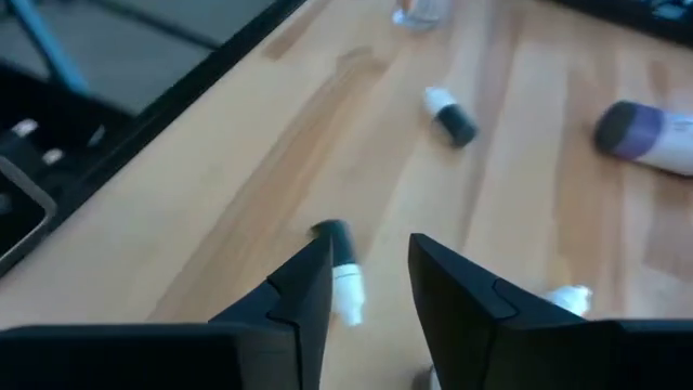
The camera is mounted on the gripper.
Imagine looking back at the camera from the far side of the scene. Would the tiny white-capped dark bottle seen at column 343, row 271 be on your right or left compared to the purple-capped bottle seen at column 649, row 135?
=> right
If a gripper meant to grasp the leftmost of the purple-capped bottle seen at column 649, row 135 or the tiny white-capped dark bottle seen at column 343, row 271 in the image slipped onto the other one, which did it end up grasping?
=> the purple-capped bottle
